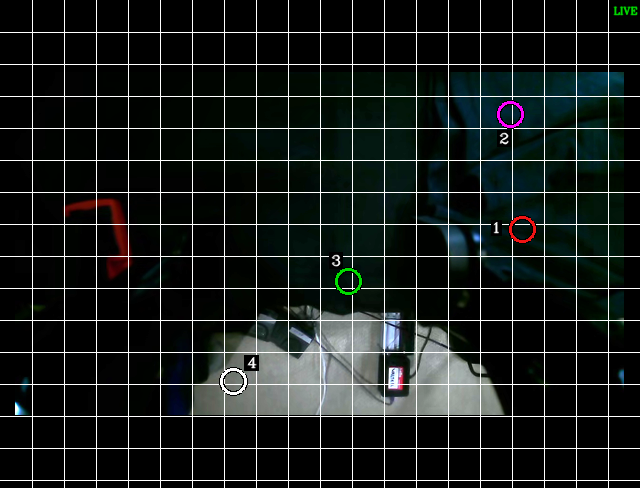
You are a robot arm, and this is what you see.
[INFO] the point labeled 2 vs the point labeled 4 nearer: point labeled 2
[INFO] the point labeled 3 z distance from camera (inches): 7
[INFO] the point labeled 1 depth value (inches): 7
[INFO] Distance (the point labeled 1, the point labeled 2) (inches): 3
